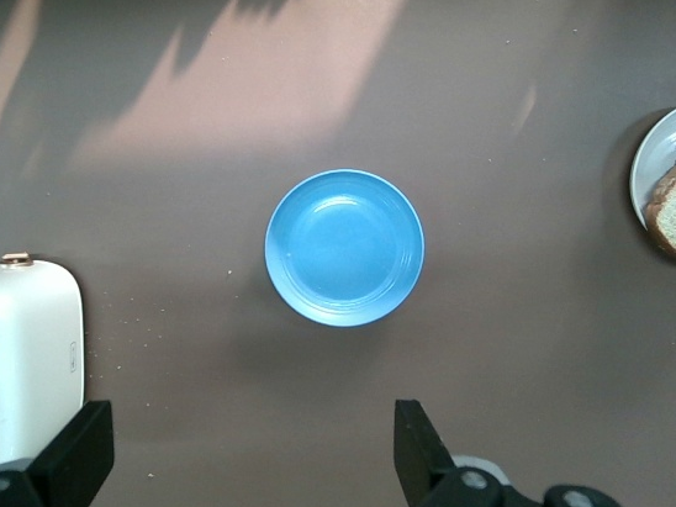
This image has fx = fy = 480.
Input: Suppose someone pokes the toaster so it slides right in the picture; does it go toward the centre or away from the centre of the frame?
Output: toward the centre
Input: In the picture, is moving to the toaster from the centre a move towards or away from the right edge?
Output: away from
